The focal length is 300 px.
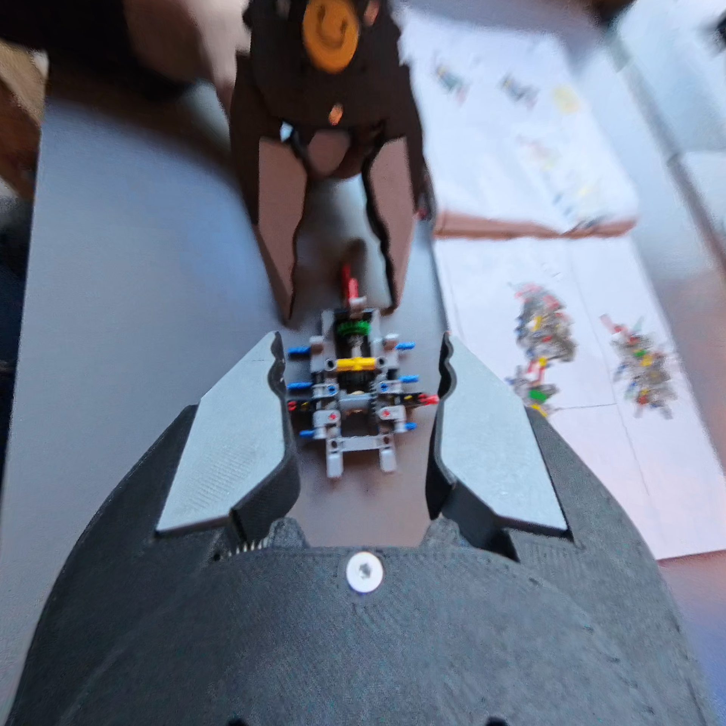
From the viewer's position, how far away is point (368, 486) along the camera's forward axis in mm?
196

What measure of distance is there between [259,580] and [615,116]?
1.684ft

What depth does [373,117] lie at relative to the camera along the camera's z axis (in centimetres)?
16.2

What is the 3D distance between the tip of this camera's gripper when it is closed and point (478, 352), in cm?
11.7

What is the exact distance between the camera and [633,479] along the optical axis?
219 millimetres

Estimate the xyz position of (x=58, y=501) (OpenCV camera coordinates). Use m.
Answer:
(-0.170, 0.077, 0.170)

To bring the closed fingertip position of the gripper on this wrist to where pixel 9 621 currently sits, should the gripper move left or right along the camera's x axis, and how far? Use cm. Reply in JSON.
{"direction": "left", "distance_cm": 17.7}

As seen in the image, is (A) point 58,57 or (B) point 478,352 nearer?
(B) point 478,352

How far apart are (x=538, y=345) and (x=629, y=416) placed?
0.086m

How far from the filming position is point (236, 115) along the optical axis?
150 mm

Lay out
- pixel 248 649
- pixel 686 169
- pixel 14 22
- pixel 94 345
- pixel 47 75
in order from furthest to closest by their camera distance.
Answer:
pixel 686 169, pixel 47 75, pixel 14 22, pixel 94 345, pixel 248 649

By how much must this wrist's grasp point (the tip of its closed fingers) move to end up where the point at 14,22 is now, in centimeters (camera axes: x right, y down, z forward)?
(-25.2, -23.3, 6.8)

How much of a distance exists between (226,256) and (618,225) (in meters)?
0.337

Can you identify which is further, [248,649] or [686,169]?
[686,169]

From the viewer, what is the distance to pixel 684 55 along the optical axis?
1.285 feet

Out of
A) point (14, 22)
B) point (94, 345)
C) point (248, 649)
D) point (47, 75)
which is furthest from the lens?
point (47, 75)

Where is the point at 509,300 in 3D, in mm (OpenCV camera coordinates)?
(119, -50, 246)

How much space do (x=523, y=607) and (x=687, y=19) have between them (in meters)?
0.757

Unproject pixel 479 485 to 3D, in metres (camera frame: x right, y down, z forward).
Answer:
(0.026, 0.027, 0.068)

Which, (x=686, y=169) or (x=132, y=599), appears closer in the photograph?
(x=132, y=599)

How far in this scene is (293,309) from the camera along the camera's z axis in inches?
8.73

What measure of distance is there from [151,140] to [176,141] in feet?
0.060

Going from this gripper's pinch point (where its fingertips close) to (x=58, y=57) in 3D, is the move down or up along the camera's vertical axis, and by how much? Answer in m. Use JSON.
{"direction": "up", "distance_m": 0.238}

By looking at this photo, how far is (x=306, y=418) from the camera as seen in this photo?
20.2cm

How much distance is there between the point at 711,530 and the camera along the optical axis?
21.6cm

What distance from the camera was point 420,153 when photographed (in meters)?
0.179

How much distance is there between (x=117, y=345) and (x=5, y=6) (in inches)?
9.98
